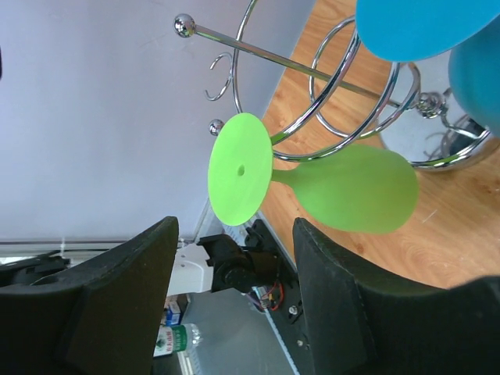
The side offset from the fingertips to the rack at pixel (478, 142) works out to 0.235 meters to the right.
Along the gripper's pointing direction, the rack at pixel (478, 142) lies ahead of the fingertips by 0.144 meters.
